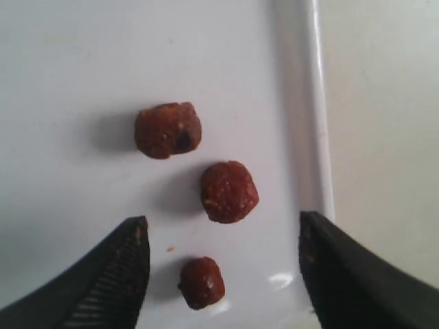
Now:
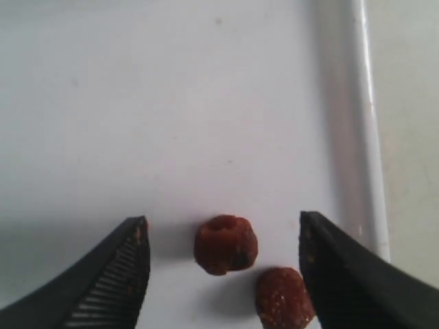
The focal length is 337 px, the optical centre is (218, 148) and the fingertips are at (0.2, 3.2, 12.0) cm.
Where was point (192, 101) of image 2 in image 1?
out of view
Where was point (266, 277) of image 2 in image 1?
[211, 168]
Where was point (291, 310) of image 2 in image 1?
[235, 194]
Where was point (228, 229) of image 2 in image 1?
[170, 108]
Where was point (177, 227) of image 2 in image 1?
[118, 115]
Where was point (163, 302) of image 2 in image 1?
[107, 198]
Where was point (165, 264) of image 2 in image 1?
[109, 157]
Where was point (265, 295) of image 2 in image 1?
[210, 183]
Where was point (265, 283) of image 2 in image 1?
[211, 173]
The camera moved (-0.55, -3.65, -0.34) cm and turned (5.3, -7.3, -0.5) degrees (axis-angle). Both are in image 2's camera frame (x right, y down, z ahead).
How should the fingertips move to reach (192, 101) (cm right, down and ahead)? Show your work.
Same point in image 1: out of view, so can't triangulate
Depth: about 14.0 cm
Right of the camera = (x - centre x) * depth / focal length = (192 - 218) * 14.0 / 337 = -1.1 cm
Down from the camera = (y - centre y) * depth / focal length = (101 - 148) * 14.0 / 337 = -2.0 cm
From the fingertips = (right, down, depth) - fingertips = (-1.1, -2.0, 14.0) - (0.2, 3.2, 12.0) = (-1.3, -5.2, 2.0) cm
Would closing now pinch that exact spot? no
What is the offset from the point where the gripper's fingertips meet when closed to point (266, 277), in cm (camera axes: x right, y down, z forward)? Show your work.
Same point in image 1: (211, 168)
Lens distortion: small
With the camera's turn undone = (211, 168) rotated by (-5.3, 7.3, 0.5) degrees = (254, 200)
Shift in y = 200 - 277 = -77 px
Pixels from centre = 200 - 148 = 52 px
Depth = (focal length * move down - pixels from centre * move ahead) / shift = (337 * (-3.65) - 52 * (-0.34)) / (-77) = (-1230.05 - (-17.68)) / (-77) = -1212.37 / (-77) = 15.7 cm
Right of the camera = (x - centre x) * depth / focal length = (266 - 218) * 15.7 / 337 = 2.2 cm
Down from the camera = (y - centre y) * depth / focal length = (277 - 148) * 15.7 / 337 = 6.0 cm
From the fingertips = (right, down, depth) - fingertips = (2.2, 6.0, 15.7) - (0.2, 3.2, 12.0) = (2.0, 2.8, 3.7) cm
Would closing now pinch that exact spot? no
